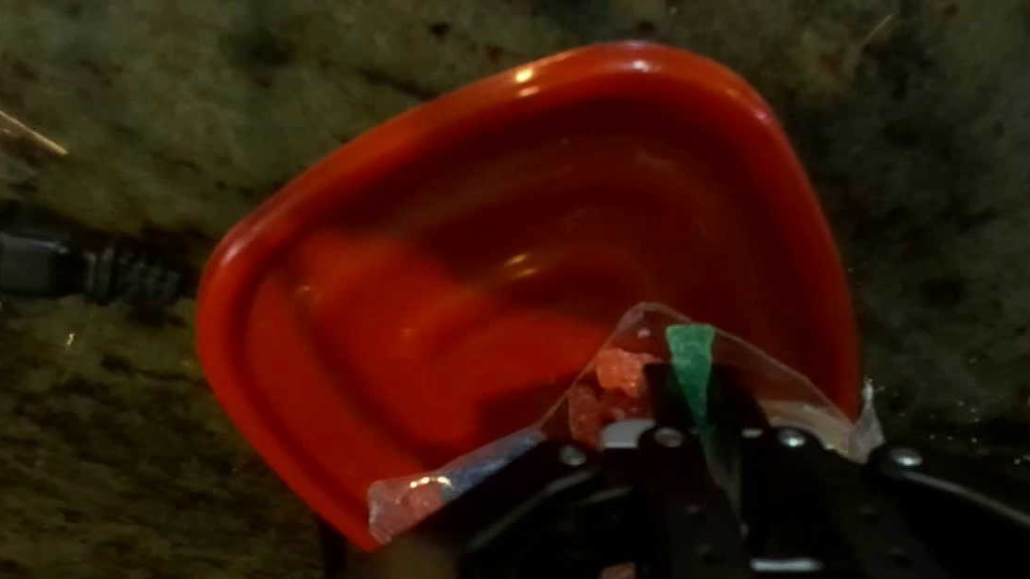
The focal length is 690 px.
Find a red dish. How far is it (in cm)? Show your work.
Pixel: (583, 190)
Edge pixels: (205, 371), (818, 204)
Apparent size = √((818 - 205)² + (371 - 204)²) = 635 px
Actual size ≈ 14.9 cm
Depth = focal length · actual size / apparent size = 690 · 14.9 / 635 = 16.2 cm
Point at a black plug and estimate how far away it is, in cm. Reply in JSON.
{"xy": [31, 255], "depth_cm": 14.0}
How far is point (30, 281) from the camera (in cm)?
14.2
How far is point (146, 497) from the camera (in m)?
0.21
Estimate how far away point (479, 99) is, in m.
0.14
